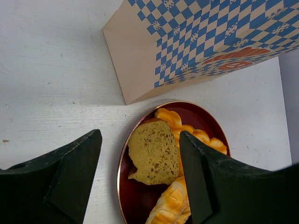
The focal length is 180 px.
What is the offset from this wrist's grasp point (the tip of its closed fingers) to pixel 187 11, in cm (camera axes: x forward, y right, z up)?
(4.3, 4.9, 12.5)

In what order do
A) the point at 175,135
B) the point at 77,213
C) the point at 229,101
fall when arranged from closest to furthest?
the point at 77,213 → the point at 175,135 → the point at 229,101

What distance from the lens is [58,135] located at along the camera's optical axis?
28.2 cm

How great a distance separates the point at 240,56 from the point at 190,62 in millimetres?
62

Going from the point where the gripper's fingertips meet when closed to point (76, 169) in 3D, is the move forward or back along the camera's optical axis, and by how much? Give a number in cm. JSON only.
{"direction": "back", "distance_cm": 5.1}

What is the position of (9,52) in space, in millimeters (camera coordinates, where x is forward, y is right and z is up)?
(259, -195, 88)

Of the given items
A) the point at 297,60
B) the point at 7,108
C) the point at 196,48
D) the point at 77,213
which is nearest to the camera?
the point at 77,213

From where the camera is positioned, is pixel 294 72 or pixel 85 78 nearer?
pixel 85 78

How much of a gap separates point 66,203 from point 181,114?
349 millimetres

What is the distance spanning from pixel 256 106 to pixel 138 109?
0.44 meters

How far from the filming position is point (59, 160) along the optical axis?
83mm

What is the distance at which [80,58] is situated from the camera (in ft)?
1.02

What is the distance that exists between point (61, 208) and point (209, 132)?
1.372 ft

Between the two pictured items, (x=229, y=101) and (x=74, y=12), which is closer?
(x=74, y=12)

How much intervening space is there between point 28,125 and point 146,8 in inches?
9.06

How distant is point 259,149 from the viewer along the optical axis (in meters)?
0.57

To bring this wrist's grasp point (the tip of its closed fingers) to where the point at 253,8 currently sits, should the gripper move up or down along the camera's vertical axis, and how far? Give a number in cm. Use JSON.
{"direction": "up", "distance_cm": 9.7}

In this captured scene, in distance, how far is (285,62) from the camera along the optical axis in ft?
2.36

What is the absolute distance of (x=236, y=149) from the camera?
512 millimetres

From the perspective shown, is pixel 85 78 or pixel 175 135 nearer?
pixel 85 78

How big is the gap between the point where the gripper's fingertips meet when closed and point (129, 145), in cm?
17.6

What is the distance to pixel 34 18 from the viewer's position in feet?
0.92

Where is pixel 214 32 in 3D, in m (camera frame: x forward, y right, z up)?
(0.169, 0.063, 0.075)

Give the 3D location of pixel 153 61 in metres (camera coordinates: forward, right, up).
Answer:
(0.250, 0.010, 0.071)

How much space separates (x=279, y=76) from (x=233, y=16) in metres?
0.71

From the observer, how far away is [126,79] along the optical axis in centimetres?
31.1

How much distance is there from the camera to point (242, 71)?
0.57m
